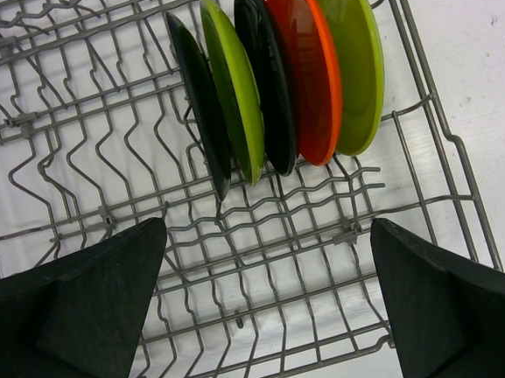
Which should be considered farther from the gripper's fingertips, the orange plate at (296, 10) or the lime green plate at (235, 84)?
A. the orange plate B. the lime green plate
Answer: A
Choose farther or closer: relative to the camera, which way must the orange plate at (296, 10) move to reach the dish rack at (266, 296)?
A. closer B. farther
Answer: B
which way does the dish rack at (266, 296) move in the image to get to the lime green plate at (235, 84), up or down?
A. up B. down
Answer: A
